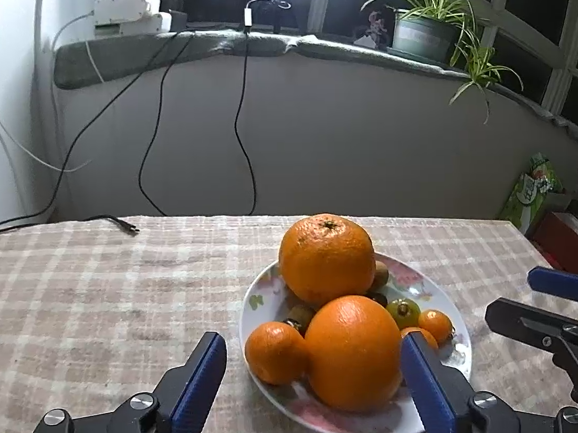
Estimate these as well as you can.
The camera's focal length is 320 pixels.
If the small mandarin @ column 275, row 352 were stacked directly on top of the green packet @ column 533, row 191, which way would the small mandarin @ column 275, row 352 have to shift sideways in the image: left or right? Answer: right
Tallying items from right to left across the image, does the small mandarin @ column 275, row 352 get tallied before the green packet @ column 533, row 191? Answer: no
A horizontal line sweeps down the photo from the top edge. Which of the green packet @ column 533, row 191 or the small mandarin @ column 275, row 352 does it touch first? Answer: the green packet
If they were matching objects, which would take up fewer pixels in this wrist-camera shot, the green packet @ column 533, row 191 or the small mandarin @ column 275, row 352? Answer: the green packet
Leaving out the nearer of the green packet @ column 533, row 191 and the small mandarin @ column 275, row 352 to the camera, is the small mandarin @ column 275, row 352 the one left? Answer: no
